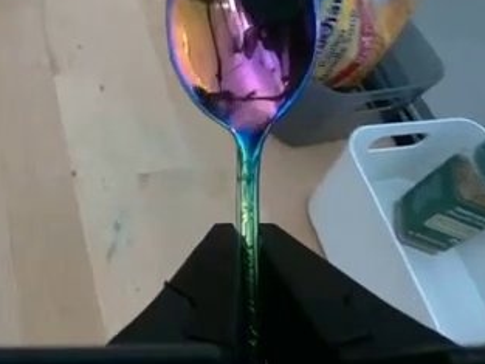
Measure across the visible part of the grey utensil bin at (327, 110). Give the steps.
Physical size ≈ 14.9 cm
Edges: (279, 138), (433, 51)
Size in the image = √((433 - 279)² + (138 - 51)²) = 177 px
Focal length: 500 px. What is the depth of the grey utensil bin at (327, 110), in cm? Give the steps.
Distance from the camera = focal length · physical size / size in the image = 500 · 14.9 / 177 = 42.1 cm
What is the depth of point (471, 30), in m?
2.323
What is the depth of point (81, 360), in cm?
3.5
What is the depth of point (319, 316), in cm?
6.6
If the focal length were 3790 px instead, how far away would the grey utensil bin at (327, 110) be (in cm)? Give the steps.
Distance from the camera = focal length · physical size / size in the image = 3790 · 14.9 / 177 = 319.0 cm
